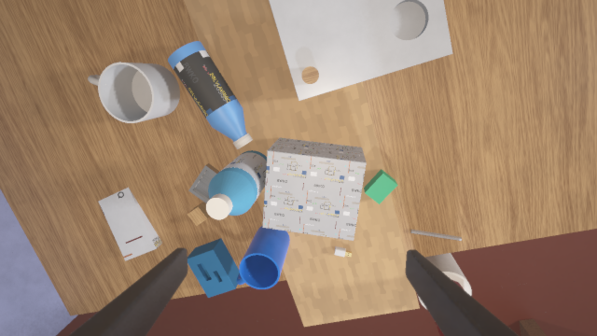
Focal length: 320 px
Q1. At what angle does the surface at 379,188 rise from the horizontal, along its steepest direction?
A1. 1°.

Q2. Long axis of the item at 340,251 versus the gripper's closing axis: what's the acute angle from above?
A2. 9°.

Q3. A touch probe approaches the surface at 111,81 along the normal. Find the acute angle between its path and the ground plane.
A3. 0°.

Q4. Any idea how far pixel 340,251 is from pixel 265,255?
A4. 152 millimeters.

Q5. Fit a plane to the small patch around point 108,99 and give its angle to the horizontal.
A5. 89°.

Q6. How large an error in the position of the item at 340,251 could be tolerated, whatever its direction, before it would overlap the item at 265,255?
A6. 84 millimeters.

